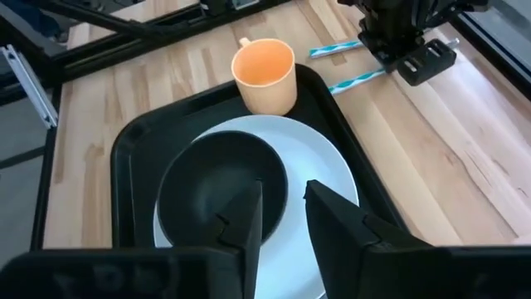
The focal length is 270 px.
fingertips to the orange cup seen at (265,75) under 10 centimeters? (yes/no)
No
